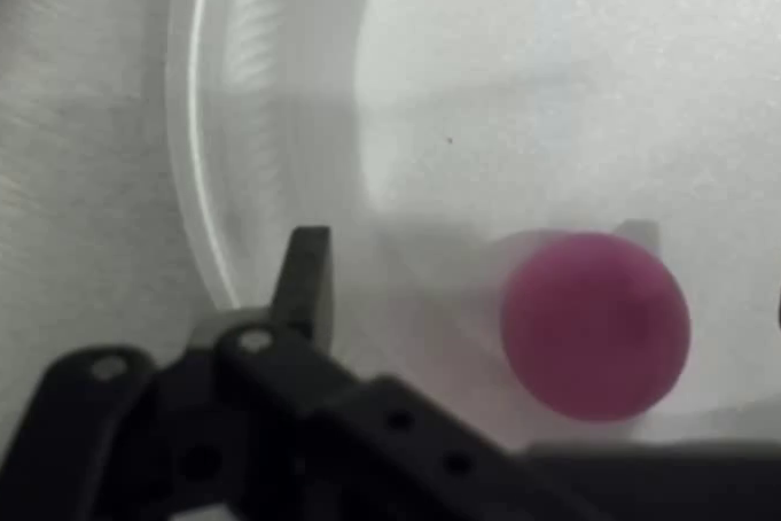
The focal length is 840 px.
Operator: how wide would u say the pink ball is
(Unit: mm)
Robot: 44
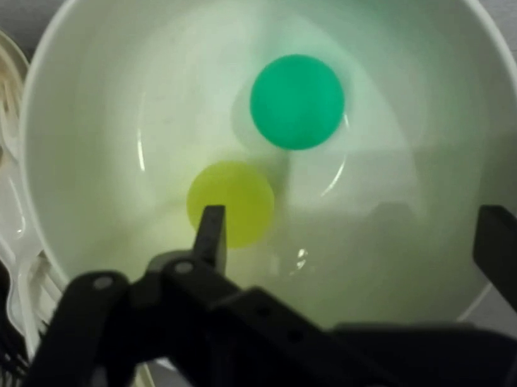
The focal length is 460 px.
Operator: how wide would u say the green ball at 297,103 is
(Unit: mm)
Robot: 42
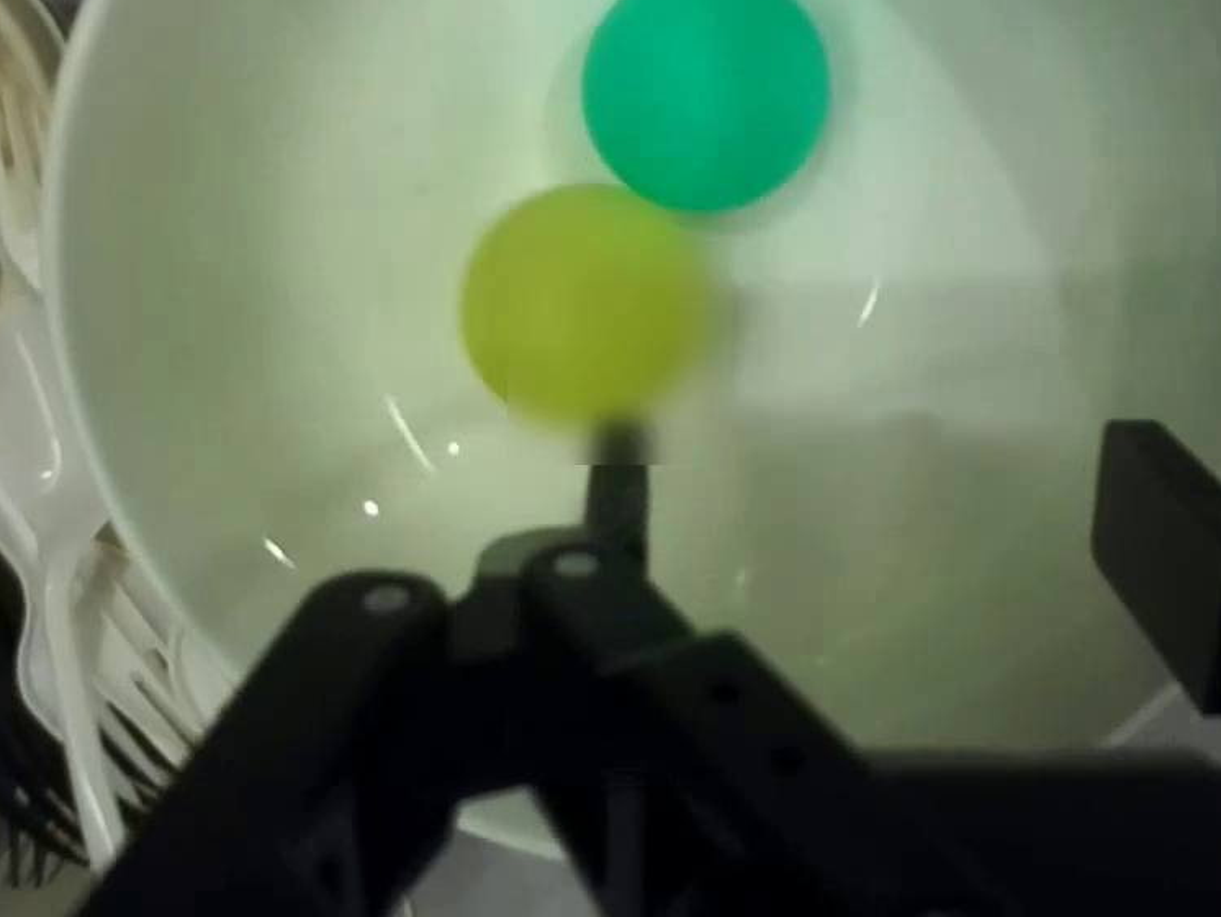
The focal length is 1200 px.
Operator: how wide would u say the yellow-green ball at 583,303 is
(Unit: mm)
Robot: 46
